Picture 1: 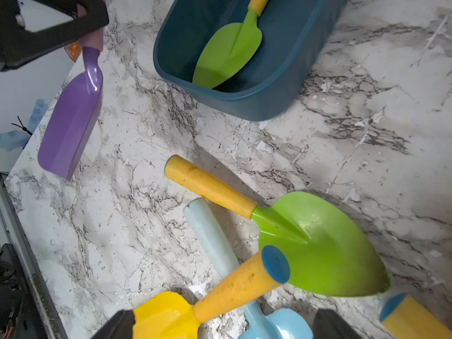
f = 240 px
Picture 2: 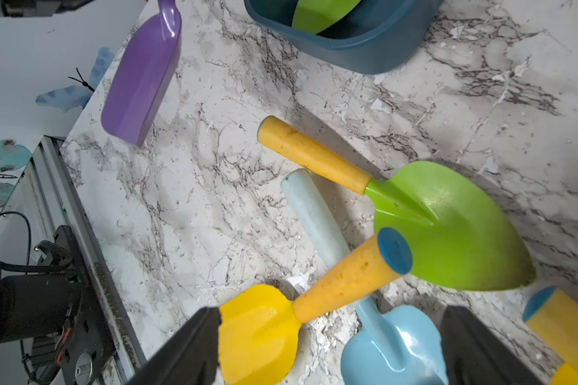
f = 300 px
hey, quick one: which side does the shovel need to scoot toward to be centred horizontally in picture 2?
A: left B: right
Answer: A
